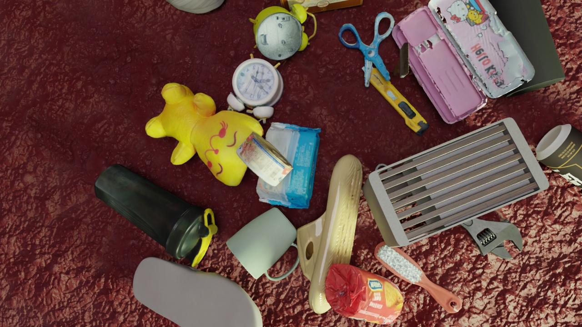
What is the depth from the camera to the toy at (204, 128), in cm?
72.8
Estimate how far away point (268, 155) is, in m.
0.63
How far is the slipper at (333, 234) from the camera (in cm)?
69.7
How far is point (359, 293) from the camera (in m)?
0.61
